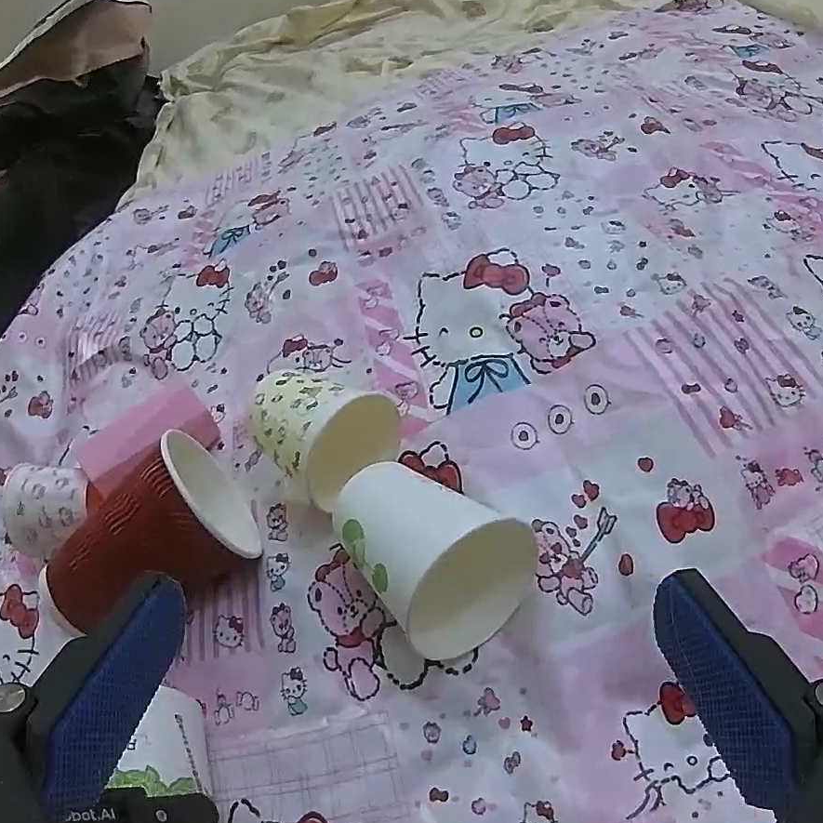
**Looking from the camera, should the label 'the red ribbed cup @ x=144, y=526 is on the left of the white paper cup @ x=449, y=564' be rejected?**
No.

**If the robot finishes with the white paper cup @ x=449, y=564 and moves on to the red ribbed cup @ x=144, y=526, is its sideways motion in the image to the left or right?**
Left.

